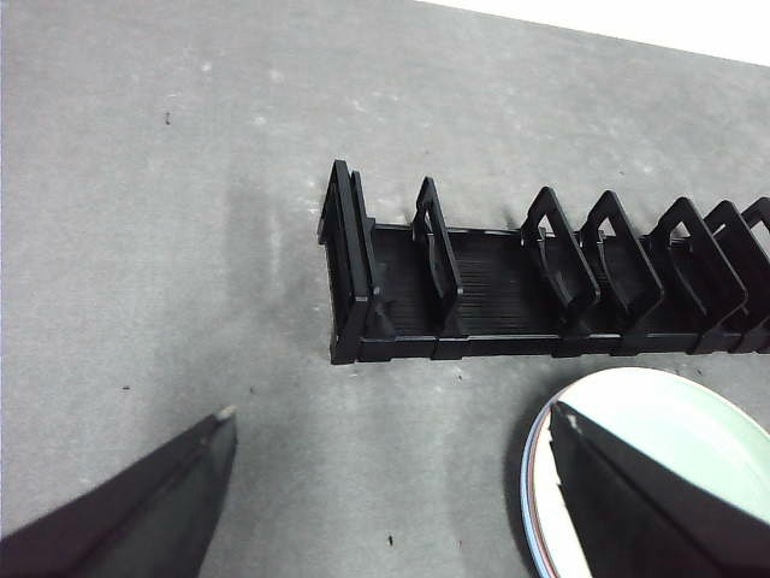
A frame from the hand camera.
Query: The rack located at (x=350, y=265) sits on which side of the fingers, left or right?
Options: right | left
Result: left
Query: The rack located at (x=350, y=265): still ahead of the fingertips after they advance 500 millimetres in the direction they face?
Options: Yes | No
Result: No
